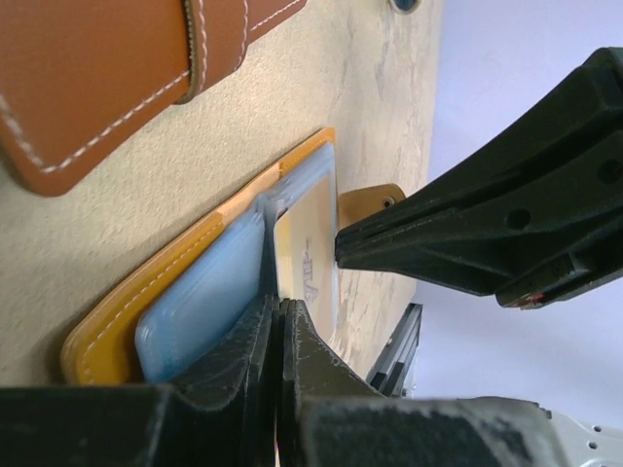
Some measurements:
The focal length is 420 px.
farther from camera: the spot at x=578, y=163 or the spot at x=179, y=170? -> It would be the spot at x=578, y=163.
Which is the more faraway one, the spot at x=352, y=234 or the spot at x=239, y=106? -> It would be the spot at x=352, y=234.
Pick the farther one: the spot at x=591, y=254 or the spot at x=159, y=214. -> That's the spot at x=591, y=254.
